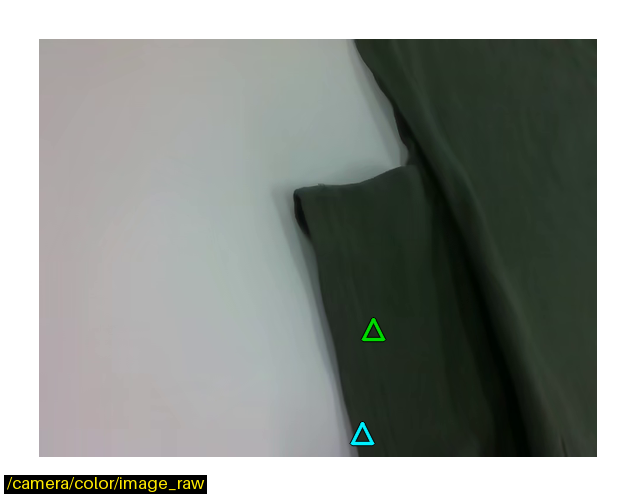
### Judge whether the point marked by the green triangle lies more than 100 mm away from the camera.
yes

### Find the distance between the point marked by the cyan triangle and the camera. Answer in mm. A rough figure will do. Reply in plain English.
Close to 214 mm.

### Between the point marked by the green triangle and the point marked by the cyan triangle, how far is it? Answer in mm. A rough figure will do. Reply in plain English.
Just about 46 mm.

